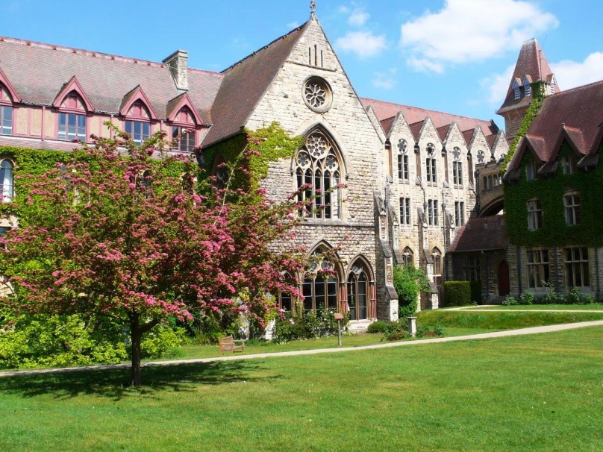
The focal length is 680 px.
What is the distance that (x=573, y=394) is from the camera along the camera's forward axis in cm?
1127

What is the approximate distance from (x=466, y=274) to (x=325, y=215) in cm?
1880

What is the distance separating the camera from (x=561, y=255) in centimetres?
3894

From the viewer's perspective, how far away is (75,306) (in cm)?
1437

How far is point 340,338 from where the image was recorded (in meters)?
25.1

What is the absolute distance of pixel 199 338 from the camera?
28.1m

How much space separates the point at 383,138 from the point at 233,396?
3765cm

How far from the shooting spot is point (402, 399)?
38.7ft

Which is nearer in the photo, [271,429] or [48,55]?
[271,429]

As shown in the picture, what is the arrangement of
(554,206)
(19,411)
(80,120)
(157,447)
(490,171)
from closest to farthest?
(157,447) < (19,411) < (80,120) < (554,206) < (490,171)

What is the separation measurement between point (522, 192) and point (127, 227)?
32182 millimetres

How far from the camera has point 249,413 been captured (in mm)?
11430

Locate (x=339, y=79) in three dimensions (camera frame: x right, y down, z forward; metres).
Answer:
(1.92, -7.31, 33.80)

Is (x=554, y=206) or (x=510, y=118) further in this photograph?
(x=510, y=118)

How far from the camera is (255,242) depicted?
14.8 meters

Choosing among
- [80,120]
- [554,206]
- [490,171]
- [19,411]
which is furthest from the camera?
[490,171]

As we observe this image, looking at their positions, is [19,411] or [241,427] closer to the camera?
[241,427]

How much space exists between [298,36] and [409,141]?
20.4 m

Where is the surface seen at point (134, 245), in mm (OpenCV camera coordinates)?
(-3350, 382, 13763)

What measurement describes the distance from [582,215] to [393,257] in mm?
11261

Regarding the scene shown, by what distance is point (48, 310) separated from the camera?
14162 mm

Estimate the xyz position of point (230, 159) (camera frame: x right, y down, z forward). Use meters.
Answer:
(-3.26, -3.03, 31.28)

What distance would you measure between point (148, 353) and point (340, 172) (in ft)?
48.3
